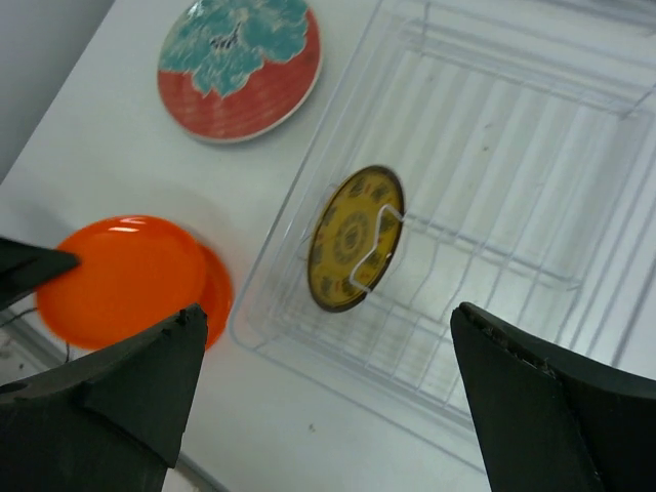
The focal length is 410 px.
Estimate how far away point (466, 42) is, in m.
0.478
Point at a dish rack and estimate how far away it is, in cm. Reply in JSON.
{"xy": [514, 128], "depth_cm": 45.5}
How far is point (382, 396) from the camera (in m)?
0.445
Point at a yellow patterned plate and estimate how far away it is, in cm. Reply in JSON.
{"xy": [344, 231], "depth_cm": 36.7}
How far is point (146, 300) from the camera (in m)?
0.414
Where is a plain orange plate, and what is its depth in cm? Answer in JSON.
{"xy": [139, 272], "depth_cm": 42.0}
